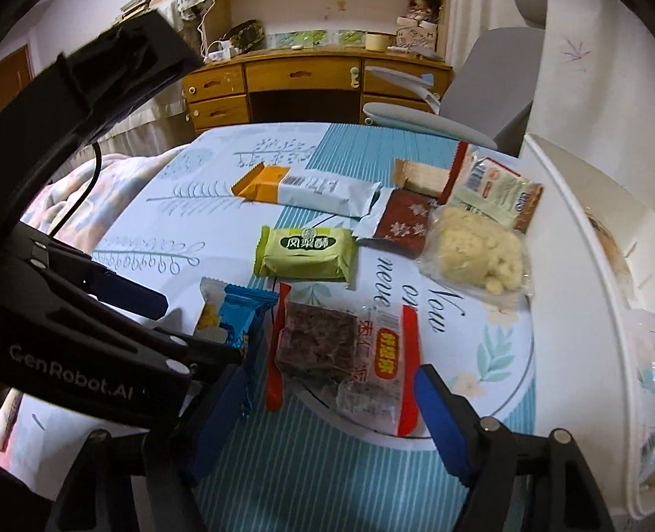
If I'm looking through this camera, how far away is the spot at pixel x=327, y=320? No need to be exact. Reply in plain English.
15 centimeters from the camera.
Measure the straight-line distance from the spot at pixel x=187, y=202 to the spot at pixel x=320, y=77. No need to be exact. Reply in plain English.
Just about 99 centimeters.
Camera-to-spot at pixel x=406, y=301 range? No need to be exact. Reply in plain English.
The camera is 18 centimeters from the spot at pixel x=406, y=301.
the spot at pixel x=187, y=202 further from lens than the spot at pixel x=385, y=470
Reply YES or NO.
YES
